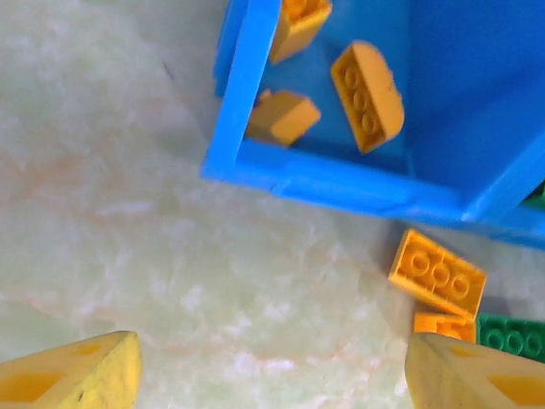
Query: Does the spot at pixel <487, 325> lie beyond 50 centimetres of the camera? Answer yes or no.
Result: No
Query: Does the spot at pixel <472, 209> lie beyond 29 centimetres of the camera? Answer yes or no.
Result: No
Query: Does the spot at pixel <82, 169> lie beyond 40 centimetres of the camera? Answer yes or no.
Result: No
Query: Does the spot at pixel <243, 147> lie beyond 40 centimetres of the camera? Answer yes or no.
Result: No
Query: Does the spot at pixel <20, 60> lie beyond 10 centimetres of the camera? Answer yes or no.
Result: Yes
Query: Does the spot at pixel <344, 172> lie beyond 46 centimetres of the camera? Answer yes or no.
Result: No
